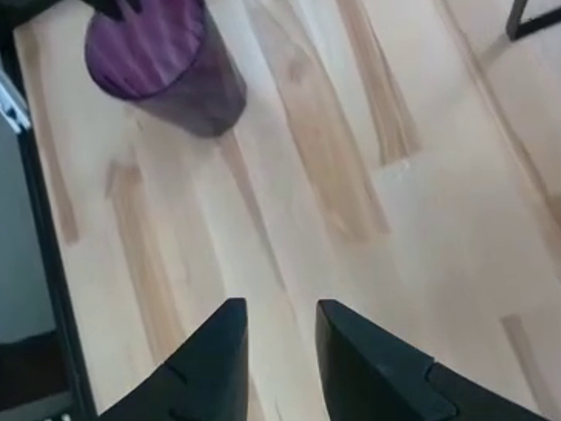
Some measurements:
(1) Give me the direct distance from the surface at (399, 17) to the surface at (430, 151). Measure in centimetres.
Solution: They're about 11.0 centimetres apart.
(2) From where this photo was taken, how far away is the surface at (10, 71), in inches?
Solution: The depth is 19.6 inches.
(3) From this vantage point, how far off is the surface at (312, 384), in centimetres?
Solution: 36.2 centimetres from the camera.
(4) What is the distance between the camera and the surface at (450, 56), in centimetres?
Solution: 38.3 centimetres from the camera.
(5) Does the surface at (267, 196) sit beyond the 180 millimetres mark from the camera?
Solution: Yes
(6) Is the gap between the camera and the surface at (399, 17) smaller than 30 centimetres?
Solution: No
